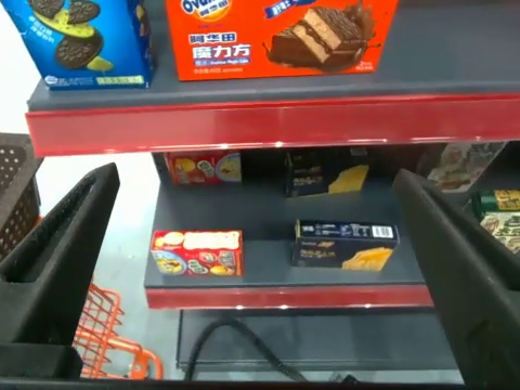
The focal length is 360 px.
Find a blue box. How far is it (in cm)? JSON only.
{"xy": [87, 36], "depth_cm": 27.8}
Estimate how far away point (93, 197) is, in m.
0.111
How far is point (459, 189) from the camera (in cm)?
74.4
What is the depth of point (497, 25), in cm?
35.9
